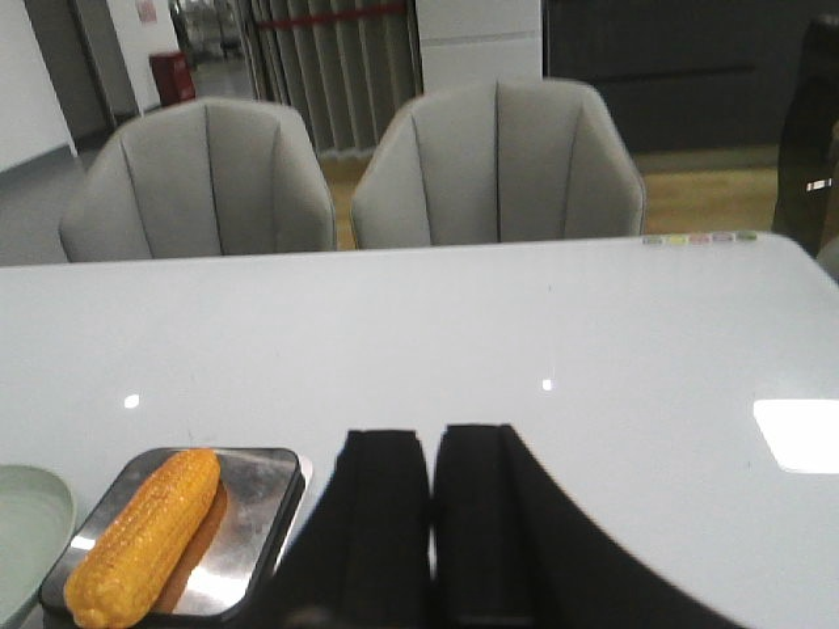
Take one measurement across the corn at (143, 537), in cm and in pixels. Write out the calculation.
Physical size ≈ 4.6 cm
Edges: (118, 517), (177, 563)
Size in pixels = √((177 - 118)² + (563 - 517)²) = 75 px
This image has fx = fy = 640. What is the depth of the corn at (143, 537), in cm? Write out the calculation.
Depth = focal length · physical size / size in pixels = 640 · 4.6 / 75 = 39.3 cm
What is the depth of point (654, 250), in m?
0.815
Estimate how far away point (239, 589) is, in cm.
39.3
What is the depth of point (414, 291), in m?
0.788
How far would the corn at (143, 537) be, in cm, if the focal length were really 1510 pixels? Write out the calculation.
Depth = focal length · physical size / size in pixels = 1510 · 4.6 / 75 = 92.6 cm
